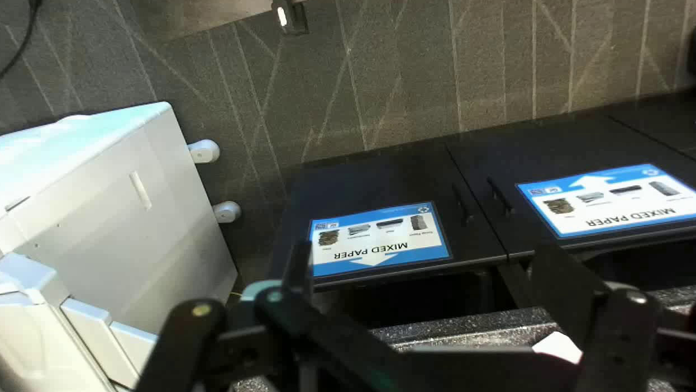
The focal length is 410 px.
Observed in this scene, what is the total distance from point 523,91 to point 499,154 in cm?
30.1

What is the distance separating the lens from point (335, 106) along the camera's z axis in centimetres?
129.1

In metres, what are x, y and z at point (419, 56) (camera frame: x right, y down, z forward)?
(0.213, -0.413, 1.219)

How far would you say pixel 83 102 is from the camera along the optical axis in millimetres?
1324

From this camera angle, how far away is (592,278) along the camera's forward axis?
12.7cm

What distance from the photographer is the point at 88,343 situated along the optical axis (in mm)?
621

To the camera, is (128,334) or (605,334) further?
(128,334)

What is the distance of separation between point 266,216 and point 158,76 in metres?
0.569

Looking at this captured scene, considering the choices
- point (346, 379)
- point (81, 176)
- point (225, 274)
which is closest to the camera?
point (346, 379)

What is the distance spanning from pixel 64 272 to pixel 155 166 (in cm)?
42.1

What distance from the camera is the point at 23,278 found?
1.958ft

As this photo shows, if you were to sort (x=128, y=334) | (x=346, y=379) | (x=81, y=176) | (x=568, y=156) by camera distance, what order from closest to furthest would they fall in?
(x=346, y=379)
(x=128, y=334)
(x=81, y=176)
(x=568, y=156)

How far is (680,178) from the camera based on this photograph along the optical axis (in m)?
0.812

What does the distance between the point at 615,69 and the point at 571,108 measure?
6.13 inches

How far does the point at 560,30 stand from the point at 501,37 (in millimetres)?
167

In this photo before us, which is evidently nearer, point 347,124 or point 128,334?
point 128,334

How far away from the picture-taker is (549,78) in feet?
4.060

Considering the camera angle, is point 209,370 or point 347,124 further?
point 347,124

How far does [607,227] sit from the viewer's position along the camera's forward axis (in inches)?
28.55

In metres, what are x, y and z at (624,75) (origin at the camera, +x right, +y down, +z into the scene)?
(0.823, -0.360, 1.228)

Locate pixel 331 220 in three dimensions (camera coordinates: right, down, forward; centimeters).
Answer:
(-3.8, 5.7, 95.0)

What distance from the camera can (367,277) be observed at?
0.742 metres

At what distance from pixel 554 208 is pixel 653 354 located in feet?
2.622
